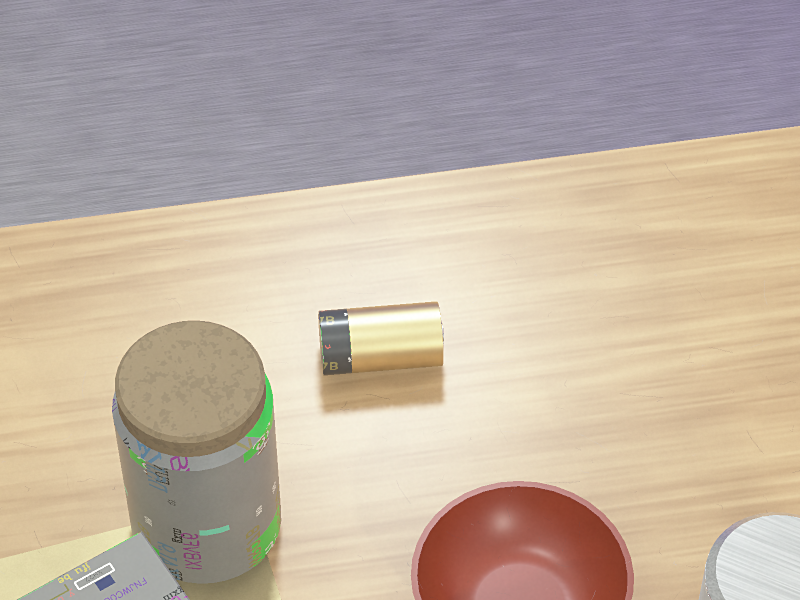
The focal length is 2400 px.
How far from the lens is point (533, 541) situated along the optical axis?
1.158 metres

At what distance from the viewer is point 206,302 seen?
4.113 feet

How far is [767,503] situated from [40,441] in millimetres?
362

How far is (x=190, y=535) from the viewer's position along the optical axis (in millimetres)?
1110

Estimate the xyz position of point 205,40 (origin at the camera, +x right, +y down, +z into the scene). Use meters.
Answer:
(-0.208, -0.278, 2.574)

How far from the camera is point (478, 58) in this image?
8.395 ft

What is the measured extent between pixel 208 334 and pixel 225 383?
1.12 inches

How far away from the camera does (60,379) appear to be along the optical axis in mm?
1224

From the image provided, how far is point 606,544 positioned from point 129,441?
0.234 meters

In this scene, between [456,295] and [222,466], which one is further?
[456,295]

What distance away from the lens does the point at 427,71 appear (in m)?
2.547

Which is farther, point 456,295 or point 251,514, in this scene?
point 456,295

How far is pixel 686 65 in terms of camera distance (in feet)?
8.377

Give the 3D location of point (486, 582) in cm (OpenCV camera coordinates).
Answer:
(4.1, 13.5, 114.8)

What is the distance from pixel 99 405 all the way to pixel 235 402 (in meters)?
0.169

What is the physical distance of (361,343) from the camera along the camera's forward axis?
3.945 ft

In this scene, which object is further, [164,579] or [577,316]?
[577,316]
